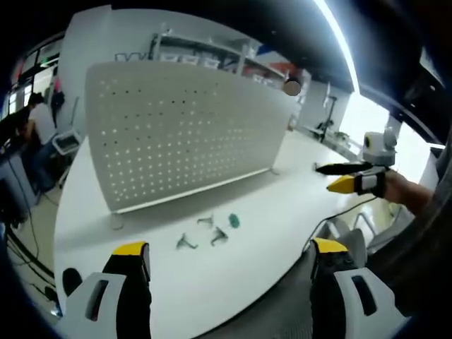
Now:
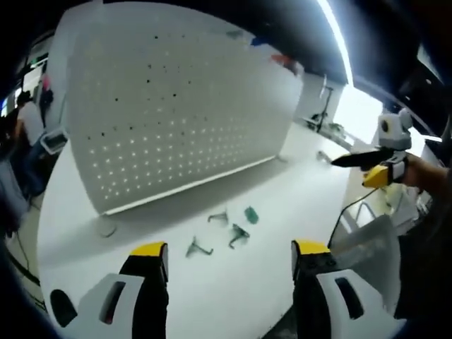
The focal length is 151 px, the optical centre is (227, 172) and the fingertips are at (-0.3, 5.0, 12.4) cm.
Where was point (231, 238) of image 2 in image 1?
[213, 238]
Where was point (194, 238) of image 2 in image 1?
[183, 235]
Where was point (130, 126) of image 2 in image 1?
[139, 137]
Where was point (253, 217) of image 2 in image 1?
[235, 222]
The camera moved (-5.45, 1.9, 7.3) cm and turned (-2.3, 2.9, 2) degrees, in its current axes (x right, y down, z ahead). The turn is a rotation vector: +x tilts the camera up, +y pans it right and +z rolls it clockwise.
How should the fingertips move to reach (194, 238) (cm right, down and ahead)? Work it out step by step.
Match in image 1: (183, 235)
Lens distortion: too large to triangulate
Depth ≈ 26.6 cm
Right of the camera ≈ -6.5 cm
Down from the camera ≈ 12.7 cm
Offset = (right, down, depth) - fingertips = (-6.5, 12.7, 26.6) - (-0.3, 5.0, 12.4) = (-6.2, 7.7, 14.2) cm
Between the fingers? no
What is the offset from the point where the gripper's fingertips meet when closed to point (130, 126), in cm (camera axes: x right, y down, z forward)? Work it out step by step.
Match in image 1: (139, 137)
Lens distortion: too large to triangulate
Depth ≈ 20.2 cm
Right of the camera ≈ -16.2 cm
Down from the camera ≈ -7.7 cm
Offset = (right, down, depth) - fingertips = (-16.2, -7.7, 20.2) - (-0.3, 5.0, 12.4) = (-15.9, -12.7, 7.8) cm
Between the fingers? no
